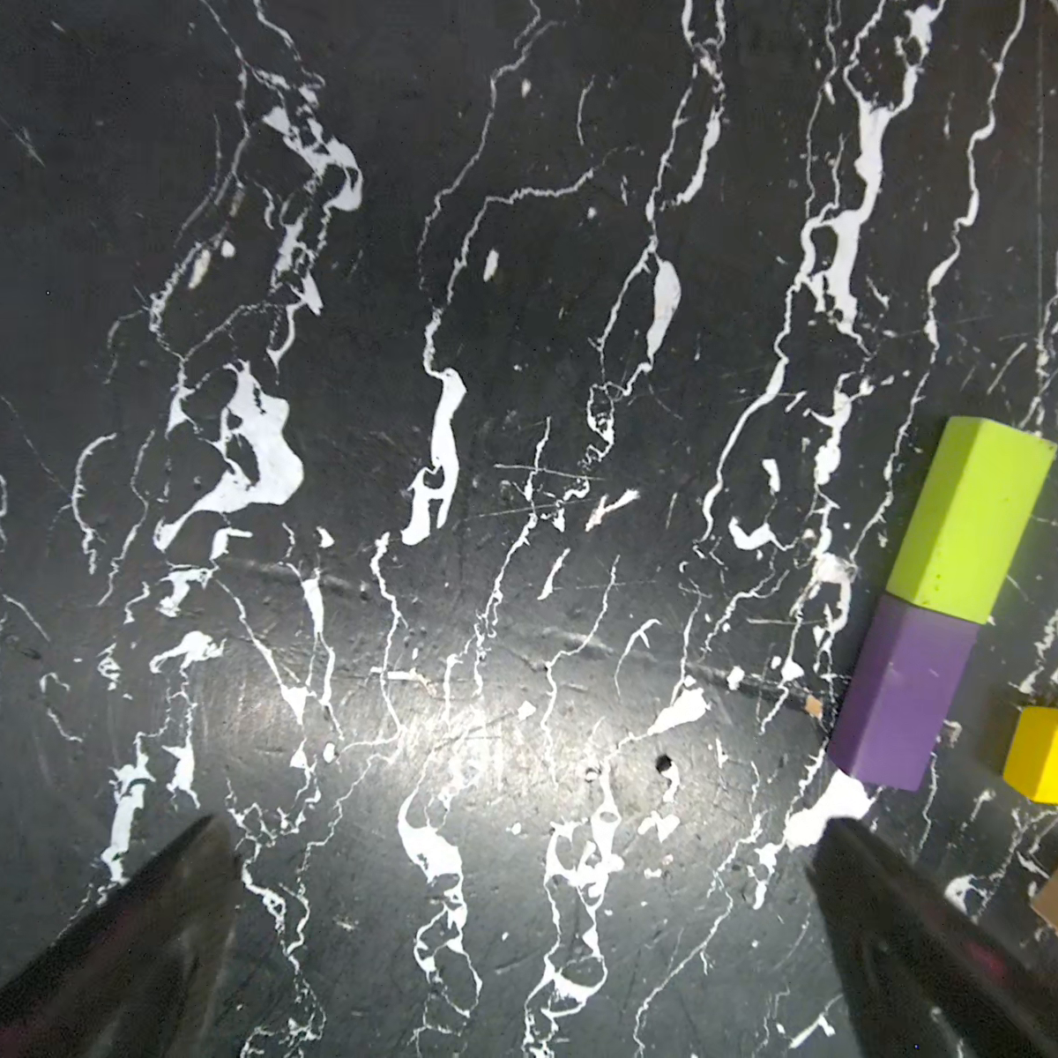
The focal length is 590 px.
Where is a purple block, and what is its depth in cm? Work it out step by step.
Pixel: (902, 695)
Endpoints: (865, 783), (931, 611)
Apparent size = sqrt((931 - 865)**2 + (783 - 611)**2) = 184 px
Real size ~ 6.1 cm
Distance = focal length * real size / apparent size = 590 * 6.1 / 184 = 19.6 cm
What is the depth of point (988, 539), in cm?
19.6
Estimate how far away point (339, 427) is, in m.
0.18
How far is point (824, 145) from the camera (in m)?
0.18
